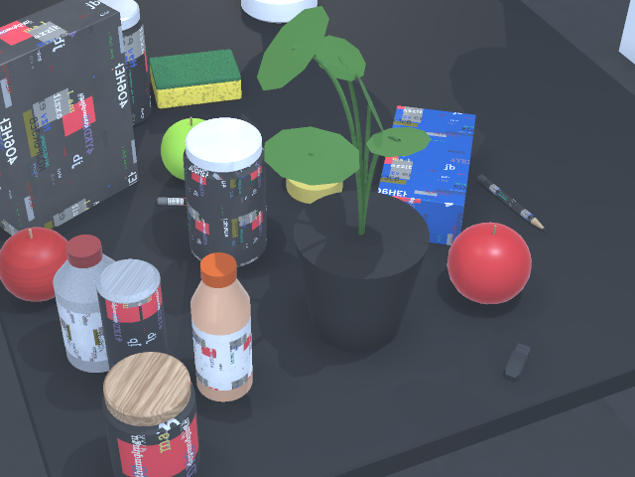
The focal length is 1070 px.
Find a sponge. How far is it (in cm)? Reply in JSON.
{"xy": [194, 79], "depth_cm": 130.4}
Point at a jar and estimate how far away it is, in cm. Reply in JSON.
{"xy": [225, 190], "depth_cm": 102.2}
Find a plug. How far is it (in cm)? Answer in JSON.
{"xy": [516, 362], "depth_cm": 99.4}
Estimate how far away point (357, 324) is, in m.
0.975
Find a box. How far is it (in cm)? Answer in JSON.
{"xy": [433, 170], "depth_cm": 113.6}
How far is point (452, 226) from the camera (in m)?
1.112
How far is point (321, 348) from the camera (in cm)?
101.3
